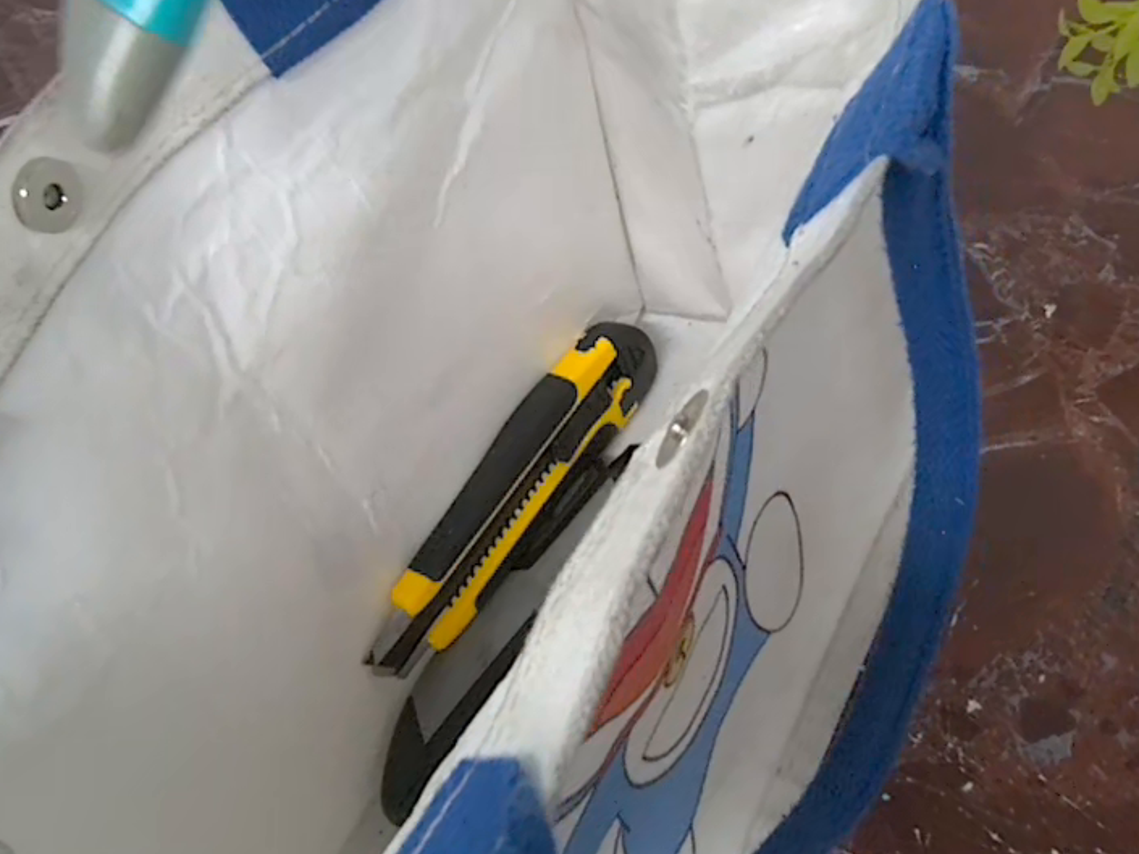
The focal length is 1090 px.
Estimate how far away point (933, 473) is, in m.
0.28
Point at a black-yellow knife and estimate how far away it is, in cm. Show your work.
Pixel: (584, 399)
Opposite edges: (389, 670), (635, 326)
Size in the image = √((635 - 389)² + (670 - 326)²) = 423 px
True size ≈ 15.2 cm
Distance = focal length × true size / size in the image = 1090 × 15.2 / 423 = 39.2 cm
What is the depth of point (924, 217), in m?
0.21
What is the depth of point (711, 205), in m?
0.32
